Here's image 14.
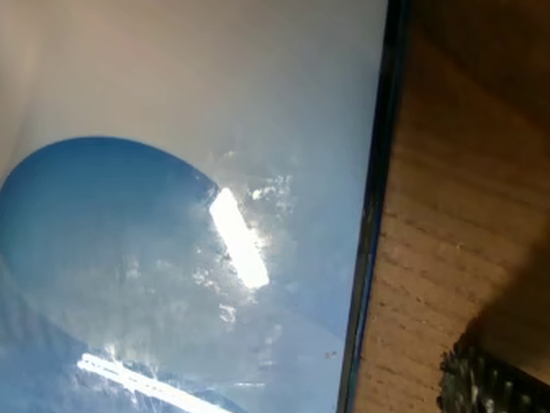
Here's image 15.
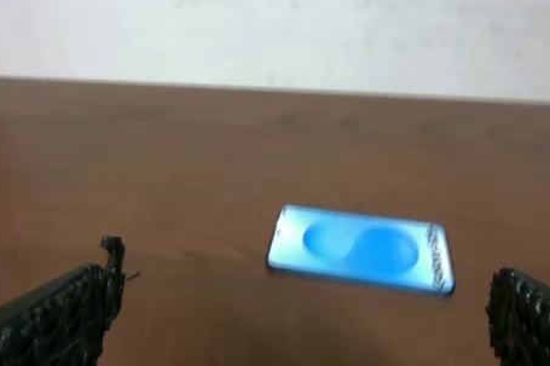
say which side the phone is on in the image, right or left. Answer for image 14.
left

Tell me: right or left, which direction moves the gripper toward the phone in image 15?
right

